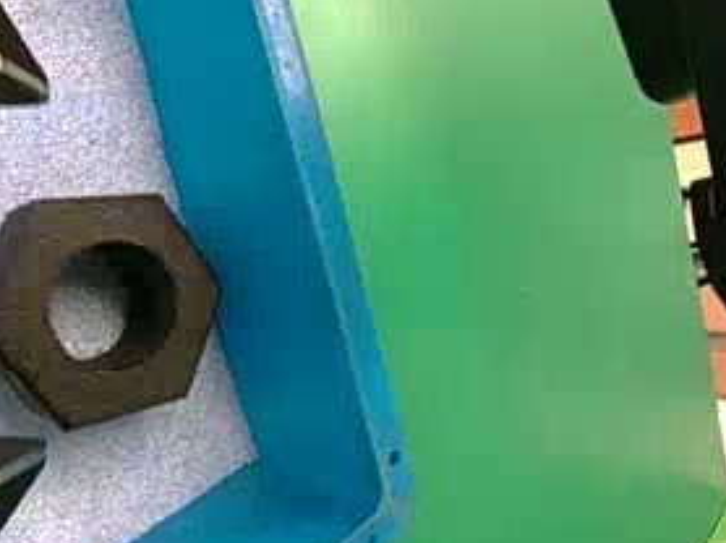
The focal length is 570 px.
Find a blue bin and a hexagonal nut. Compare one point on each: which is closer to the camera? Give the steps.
Blue bin: at (301, 518), depth ≈ 26.0 cm
Hexagonal nut: at (121, 228), depth ≈ 23.2 cm
Comparison: 23.2 < 26.0
Answer: hexagonal nut
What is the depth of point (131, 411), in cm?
22.4
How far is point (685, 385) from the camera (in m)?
0.747
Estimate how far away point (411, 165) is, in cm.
41.6
